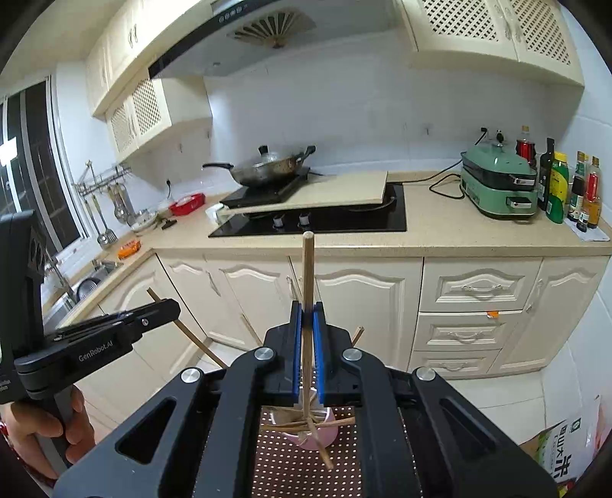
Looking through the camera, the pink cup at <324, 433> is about 24.8 centimetres away.
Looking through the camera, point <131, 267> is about 92.0 centimetres away.
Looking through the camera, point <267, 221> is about 90.4 centimetres away.
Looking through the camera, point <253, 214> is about 96.2 centimetres away.
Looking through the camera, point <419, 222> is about 64.7 centimetres away.
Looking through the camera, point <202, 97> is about 103.9 centimetres away.
